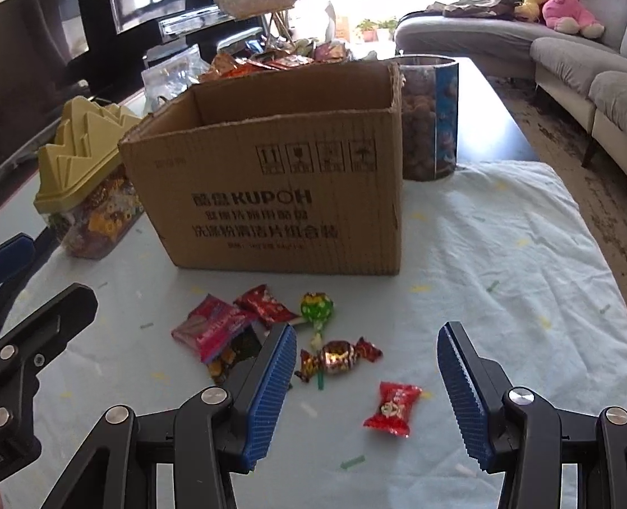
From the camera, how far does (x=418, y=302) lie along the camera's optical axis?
264 millimetres

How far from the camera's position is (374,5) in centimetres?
313.4

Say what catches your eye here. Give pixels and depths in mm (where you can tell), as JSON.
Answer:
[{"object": "green lollipop", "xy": [317, 307], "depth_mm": 256}, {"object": "twist-wrapped candy", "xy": [337, 356], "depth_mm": 227}, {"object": "small red candy", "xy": [393, 408], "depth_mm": 190}, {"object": "round clear canister", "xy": [429, 119]}]

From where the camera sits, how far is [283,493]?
6.95 inches

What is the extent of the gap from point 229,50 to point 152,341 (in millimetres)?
2081

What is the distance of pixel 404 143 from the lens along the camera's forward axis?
36.6 cm

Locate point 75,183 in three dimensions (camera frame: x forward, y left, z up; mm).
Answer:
(334, 287, 77)

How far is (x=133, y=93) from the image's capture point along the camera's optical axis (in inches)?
55.84

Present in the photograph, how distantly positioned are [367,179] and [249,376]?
0.166 meters

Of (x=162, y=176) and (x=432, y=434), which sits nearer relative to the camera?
(x=432, y=434)

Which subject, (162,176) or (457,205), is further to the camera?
(457,205)

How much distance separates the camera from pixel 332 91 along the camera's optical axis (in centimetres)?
31.9

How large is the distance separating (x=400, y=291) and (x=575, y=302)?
0.499 feet

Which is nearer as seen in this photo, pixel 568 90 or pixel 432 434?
pixel 432 434

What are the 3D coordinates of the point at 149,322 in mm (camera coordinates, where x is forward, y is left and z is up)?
(301, 158, -65)

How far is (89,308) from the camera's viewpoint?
0.120 meters

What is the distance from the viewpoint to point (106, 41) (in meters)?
1.320

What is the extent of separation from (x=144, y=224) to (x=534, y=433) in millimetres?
468
